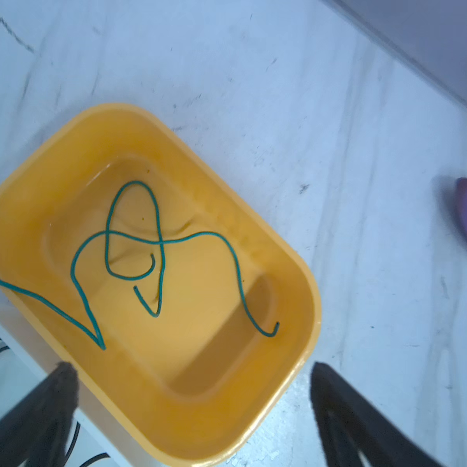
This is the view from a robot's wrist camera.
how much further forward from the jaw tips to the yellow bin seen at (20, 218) The remaining forward travel before the fingers are even with the yellow bin seen at (20, 218) is 13.8 centimetres.
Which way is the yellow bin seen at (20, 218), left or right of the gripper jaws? For alignment with the yellow bin seen at (20, 218), the direction of travel is left.
